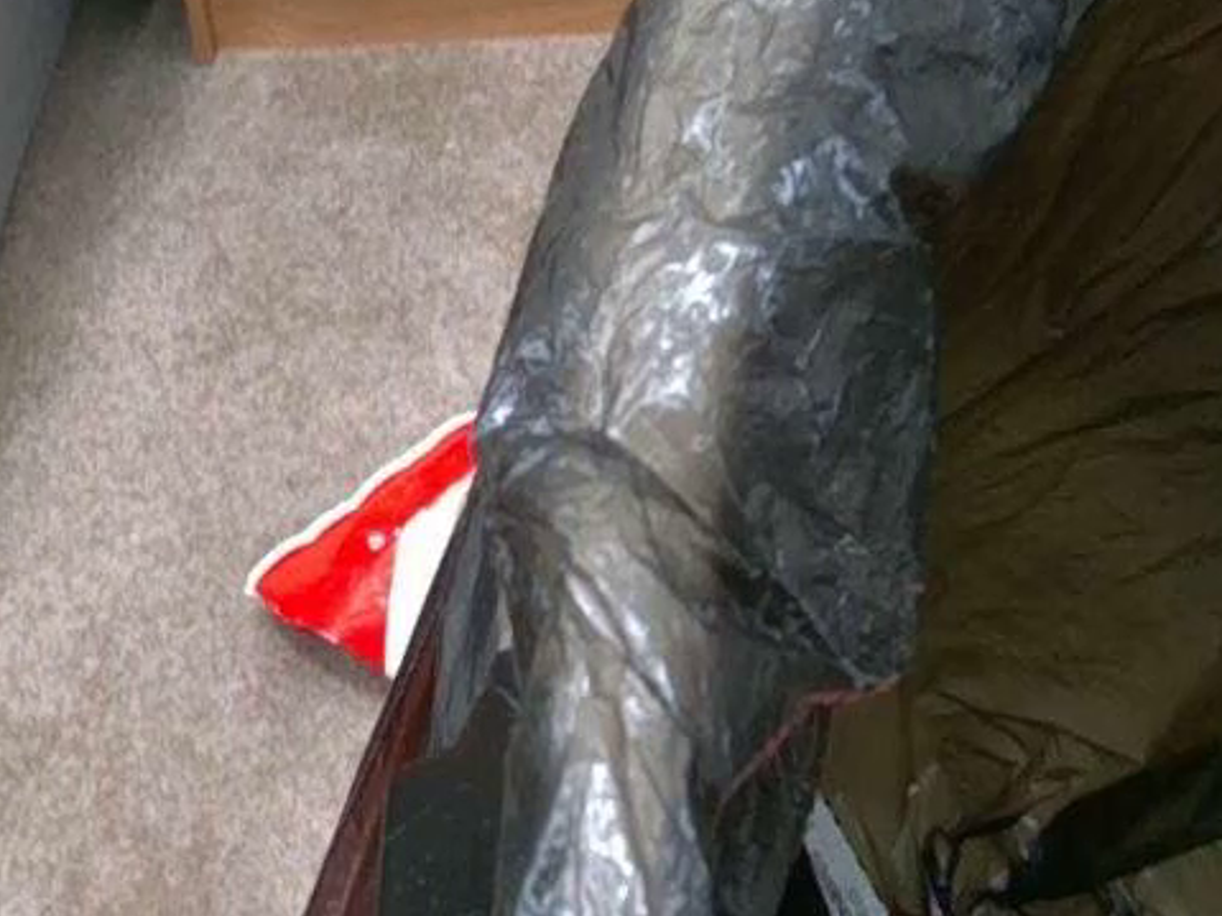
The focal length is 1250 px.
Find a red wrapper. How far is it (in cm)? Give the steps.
Location: (363, 552)
Edge pixels: (314, 635), (419, 442)
Span in the image = sqrt((419 - 314)^2 + (635 - 442)^2) = 220 px
Actual span ≈ 11.2 cm
Depth = focal length * actual span / span in the image = 1250 * 11.2 / 220 = 63.6 cm
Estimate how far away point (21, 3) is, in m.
0.817
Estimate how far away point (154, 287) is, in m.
0.787
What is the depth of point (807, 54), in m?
0.139
